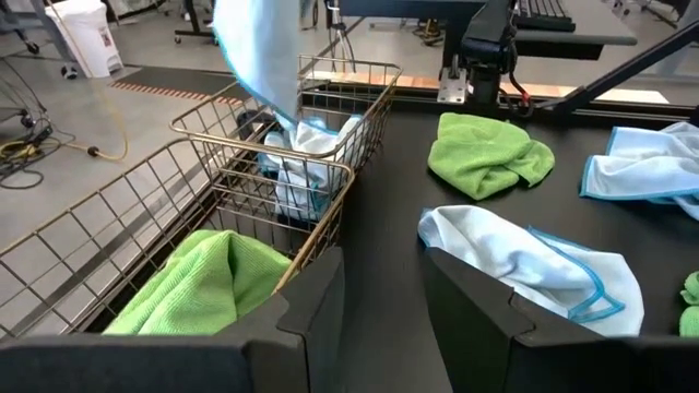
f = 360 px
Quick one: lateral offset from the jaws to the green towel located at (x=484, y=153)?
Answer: 177 millimeters to the right
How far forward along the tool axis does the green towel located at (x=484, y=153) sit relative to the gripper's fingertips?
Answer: ~403 millimeters
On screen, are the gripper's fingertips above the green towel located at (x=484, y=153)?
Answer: no
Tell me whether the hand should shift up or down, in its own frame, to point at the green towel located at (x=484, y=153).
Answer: down
